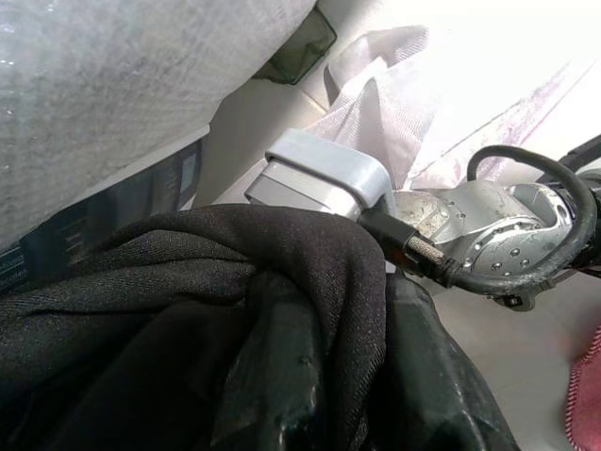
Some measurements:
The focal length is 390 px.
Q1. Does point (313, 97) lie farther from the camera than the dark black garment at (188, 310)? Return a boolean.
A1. true

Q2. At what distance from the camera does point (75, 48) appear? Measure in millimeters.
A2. approximately 117 mm

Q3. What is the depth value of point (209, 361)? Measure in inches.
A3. approximately 3.5 in

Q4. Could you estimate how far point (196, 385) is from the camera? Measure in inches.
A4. approximately 3.5 in

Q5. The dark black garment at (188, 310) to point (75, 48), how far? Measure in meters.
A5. approximately 0.088 m

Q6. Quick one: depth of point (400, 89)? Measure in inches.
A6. approximately 13.5 in

